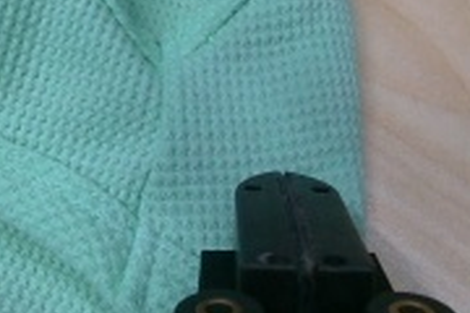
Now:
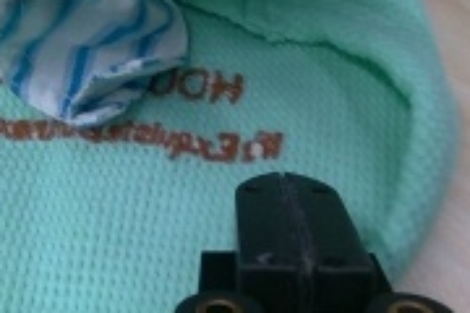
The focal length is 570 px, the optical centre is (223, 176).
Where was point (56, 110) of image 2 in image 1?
moved
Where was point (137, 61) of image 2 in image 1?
moved
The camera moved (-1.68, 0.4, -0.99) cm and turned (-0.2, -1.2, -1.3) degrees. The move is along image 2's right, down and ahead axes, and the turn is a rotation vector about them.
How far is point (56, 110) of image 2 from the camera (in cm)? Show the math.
In image 1: it moved, so can't triangulate
Estimated depth ≈ 12.1 cm
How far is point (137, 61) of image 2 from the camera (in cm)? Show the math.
In image 1: it moved, so can't triangulate
Estimated depth ≈ 11.5 cm
